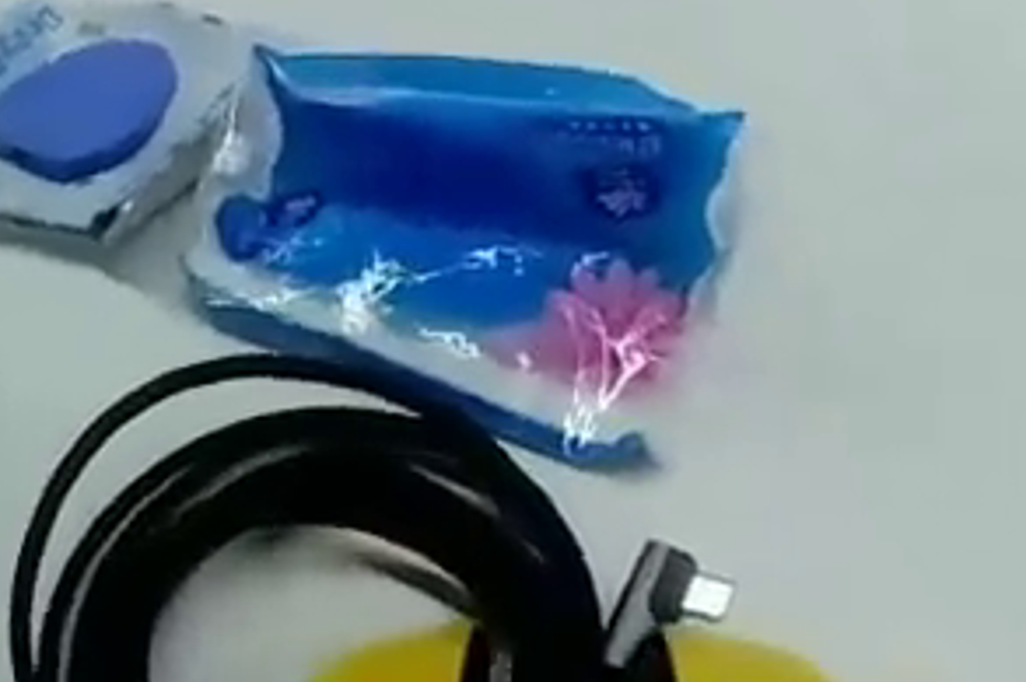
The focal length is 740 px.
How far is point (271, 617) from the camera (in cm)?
12.1
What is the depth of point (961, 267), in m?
0.184
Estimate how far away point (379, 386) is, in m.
0.155
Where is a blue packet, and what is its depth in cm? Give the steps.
Position in the image: (481, 215)
Endpoints: (417, 378), (516, 61)
Span in pixels = √((516 - 417)² + (378 - 61)²) = 332 px
Physical span ≈ 7.6 cm
Distance from the camera = focal length × physical span / span in pixels = 740 × 7.6 / 332 = 16.9 cm
